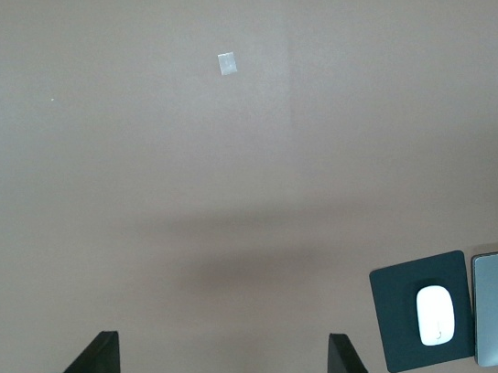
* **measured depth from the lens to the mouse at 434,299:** 59.7cm
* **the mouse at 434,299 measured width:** 6.2cm
